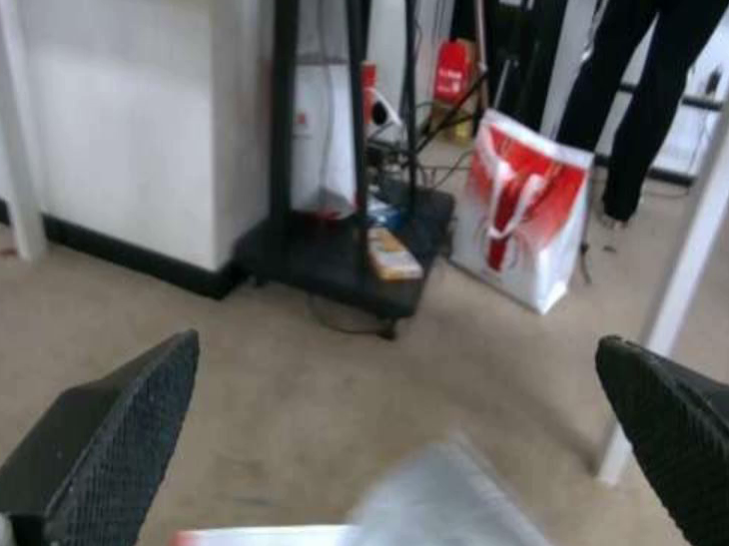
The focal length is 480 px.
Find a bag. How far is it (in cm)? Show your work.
Position in the image: (520, 212)
Edge pixels: (462, 196), (582, 229)
Size in pixels = sqrt((582 - 462)^2 + (229 - 196)^2) = 124 px
Physical size ≈ 30.4 cm
Depth = focal length * physical size / size in pixels = 480 * 30.4 / 124 = 117.7 cm
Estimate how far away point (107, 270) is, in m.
1.054
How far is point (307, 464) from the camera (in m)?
0.729
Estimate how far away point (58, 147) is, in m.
1.023
